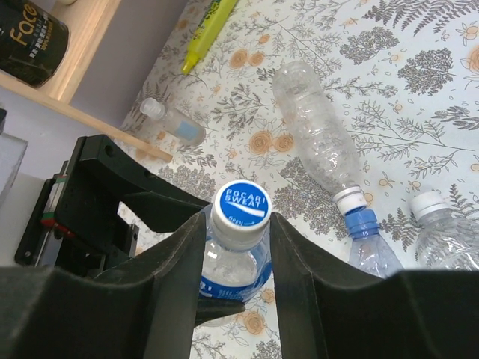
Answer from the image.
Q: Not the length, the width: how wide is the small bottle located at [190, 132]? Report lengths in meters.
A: 0.037
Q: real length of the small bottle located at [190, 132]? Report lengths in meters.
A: 0.119
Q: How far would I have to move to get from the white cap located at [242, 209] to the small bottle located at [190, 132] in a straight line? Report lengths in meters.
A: 0.372
